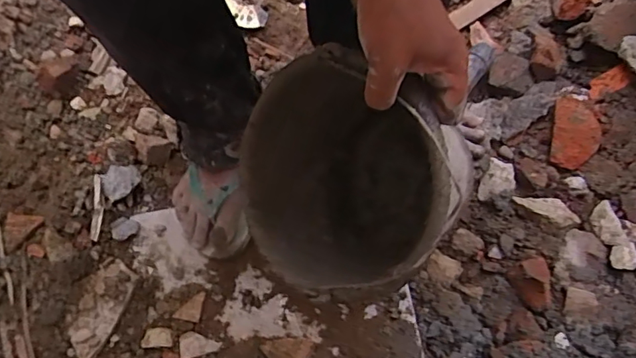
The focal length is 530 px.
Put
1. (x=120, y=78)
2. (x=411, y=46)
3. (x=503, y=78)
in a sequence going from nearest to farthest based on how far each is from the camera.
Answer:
1. (x=411, y=46)
2. (x=503, y=78)
3. (x=120, y=78)

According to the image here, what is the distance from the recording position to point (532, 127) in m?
0.82

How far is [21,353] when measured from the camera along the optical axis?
70.9cm

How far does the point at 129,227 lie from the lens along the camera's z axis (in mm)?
807

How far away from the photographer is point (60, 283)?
75.3cm

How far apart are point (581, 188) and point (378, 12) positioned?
508 millimetres

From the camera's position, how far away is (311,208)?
23.52 inches

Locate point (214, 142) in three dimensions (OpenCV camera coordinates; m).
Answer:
(-0.144, -0.050, 0.755)

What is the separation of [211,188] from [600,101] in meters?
0.61

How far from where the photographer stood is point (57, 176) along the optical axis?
84.2 centimetres

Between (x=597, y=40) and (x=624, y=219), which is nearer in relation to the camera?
(x=624, y=219)

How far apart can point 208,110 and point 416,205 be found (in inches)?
11.15

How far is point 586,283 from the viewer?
0.68 meters

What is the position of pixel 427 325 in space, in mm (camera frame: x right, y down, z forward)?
(147, 198, 688)

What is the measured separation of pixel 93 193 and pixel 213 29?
33.2cm

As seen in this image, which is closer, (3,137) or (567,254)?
(567,254)

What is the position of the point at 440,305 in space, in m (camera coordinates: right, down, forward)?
(0.168, 0.174, 0.701)

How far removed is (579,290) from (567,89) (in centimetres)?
34.4

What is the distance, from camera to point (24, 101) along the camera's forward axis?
0.92 meters

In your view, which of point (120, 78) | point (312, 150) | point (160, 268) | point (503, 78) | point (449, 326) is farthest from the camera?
point (120, 78)

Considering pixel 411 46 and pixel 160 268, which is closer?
pixel 411 46

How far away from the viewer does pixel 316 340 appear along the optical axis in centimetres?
69.2

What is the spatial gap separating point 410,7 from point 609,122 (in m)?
0.55
